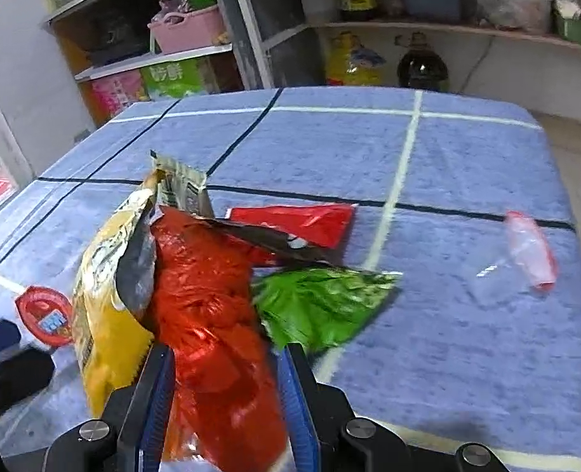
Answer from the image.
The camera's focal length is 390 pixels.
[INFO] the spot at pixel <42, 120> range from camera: 43 in.
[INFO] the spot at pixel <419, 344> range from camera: 7 in.
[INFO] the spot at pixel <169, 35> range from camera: 35 in.
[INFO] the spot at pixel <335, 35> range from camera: 43 in.
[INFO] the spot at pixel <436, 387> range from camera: 6 in.
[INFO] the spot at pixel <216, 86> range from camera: 42 in.
